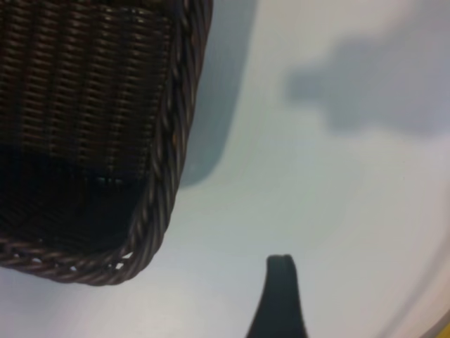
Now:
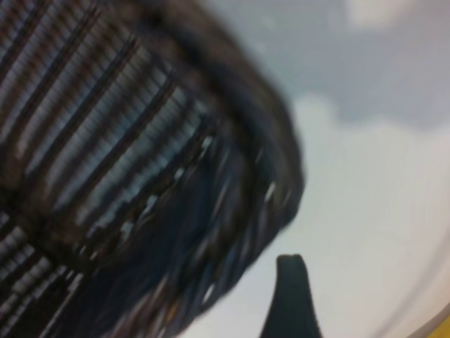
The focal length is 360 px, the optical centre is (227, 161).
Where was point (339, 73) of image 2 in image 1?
[333, 89]
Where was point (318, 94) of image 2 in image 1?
[312, 110]
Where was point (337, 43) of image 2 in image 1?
[331, 60]
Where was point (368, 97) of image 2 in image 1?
[362, 113]
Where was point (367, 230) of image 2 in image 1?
[361, 246]
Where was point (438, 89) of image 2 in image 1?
[430, 106]
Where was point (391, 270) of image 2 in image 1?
[386, 286]
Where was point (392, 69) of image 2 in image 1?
[385, 85]
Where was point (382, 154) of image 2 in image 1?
[376, 170]
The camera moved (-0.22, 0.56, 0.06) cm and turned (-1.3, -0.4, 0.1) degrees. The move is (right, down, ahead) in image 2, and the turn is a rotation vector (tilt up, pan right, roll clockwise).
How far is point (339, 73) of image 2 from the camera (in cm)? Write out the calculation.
Same point in image 1: (333, 89)
Lens distortion: small
Without the rotation = (333, 89) rotated by (1.3, 0.4, -0.1) degrees = (336, 80)
Parallax in y = 80 - 73 = 7 px, too small to triangulate
Depth ~ 28.0 cm
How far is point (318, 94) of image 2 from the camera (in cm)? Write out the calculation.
Same point in image 1: (312, 110)
Lens distortion: small
Without the rotation = (312, 110) rotated by (1.3, 0.4, -0.1) degrees = (315, 101)
Parallax in y = 101 - 94 = 7 px, too small to triangulate
Depth ~ 27.9 cm
